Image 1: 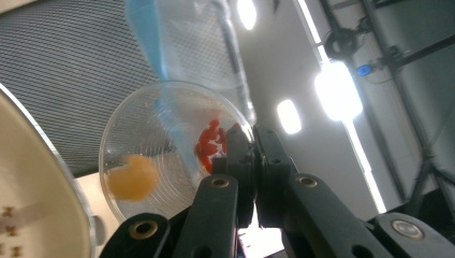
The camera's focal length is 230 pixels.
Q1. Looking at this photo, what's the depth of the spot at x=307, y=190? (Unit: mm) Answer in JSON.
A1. {"value_mm": 64}

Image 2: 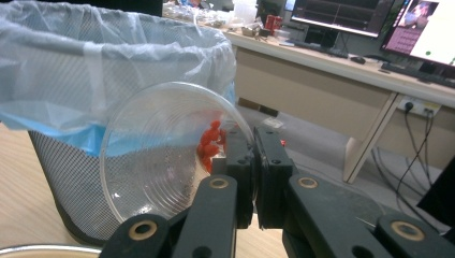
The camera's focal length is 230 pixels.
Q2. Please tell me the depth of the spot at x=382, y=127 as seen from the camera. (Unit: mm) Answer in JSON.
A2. {"value_mm": 1338}

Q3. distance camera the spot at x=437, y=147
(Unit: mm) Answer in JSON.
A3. {"value_mm": 1261}

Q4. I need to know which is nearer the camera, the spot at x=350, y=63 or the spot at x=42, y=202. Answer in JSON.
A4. {"value": "spot at x=42, y=202"}

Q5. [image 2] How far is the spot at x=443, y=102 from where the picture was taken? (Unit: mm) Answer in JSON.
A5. {"value_mm": 1148}

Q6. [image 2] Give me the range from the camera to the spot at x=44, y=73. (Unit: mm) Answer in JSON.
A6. {"value_mm": 163}

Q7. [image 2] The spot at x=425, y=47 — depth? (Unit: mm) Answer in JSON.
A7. {"value_mm": 1400}

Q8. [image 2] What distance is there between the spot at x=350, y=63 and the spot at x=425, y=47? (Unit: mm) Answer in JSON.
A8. {"value_mm": 509}

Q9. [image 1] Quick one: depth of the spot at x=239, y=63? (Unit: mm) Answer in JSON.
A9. {"value_mm": 205}

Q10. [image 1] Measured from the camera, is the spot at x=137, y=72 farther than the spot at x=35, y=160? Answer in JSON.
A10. {"value": true}

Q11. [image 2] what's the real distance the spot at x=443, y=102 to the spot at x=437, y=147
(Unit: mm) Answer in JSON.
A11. {"value_mm": 263}

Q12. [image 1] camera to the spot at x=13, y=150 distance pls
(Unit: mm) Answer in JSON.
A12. {"value_mm": 130}

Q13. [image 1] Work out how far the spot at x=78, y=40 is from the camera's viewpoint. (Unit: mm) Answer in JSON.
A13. {"value_mm": 195}

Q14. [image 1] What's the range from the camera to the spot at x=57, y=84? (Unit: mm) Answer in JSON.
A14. {"value_mm": 196}

